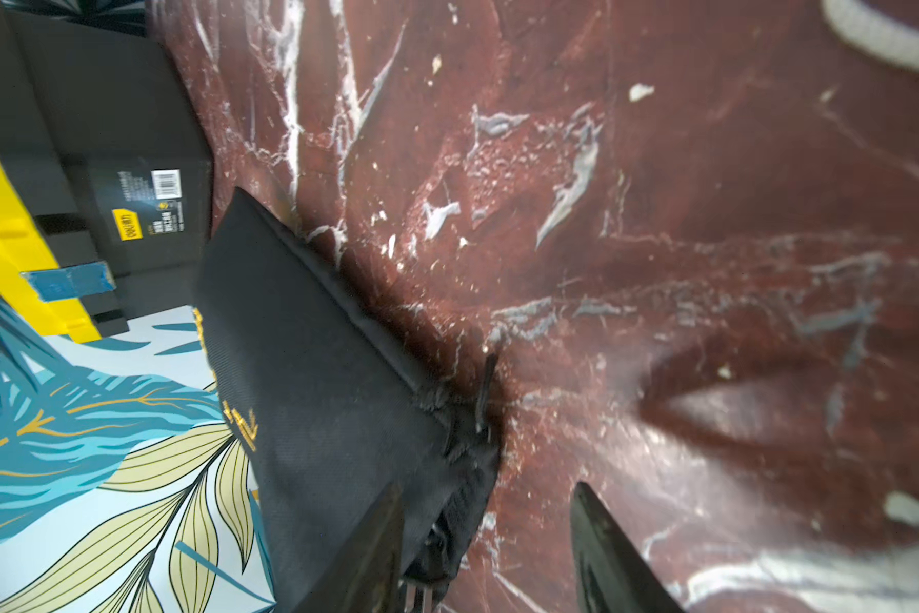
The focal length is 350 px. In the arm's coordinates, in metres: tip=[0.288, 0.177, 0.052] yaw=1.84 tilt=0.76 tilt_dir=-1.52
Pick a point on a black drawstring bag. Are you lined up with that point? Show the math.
Black drawstring bag: pixel (340, 415)
Going straight down, the gripper lands at: (567, 424)
Offset right in the image ≈ -0.085 m
Offset up in the image ≈ -0.015 m (measured parallel to the ground, though from here the point appears above the landing spot)
Image right, in the arm's axes = (cos(yaw), sin(yaw)) = (cos(1.84), sin(1.84)) = (-0.266, 0.964)
Image up, in the arm's axes = (-sin(yaw), cos(yaw)) = (-0.964, -0.266)
Move = offset right × image right + offset up × image up = -0.085 × (-0.266, 0.964) + (-0.015) × (-0.964, -0.266) = (0.037, -0.078) m
New position = tip + move = (0.288, 0.177) + (0.037, -0.078) = (0.325, 0.099) m
Distance to move = √(0.037² + (-0.078)²) = 0.086 m
Lined up (within 0.02 m)? 0.086 ≥ 0.02, so no
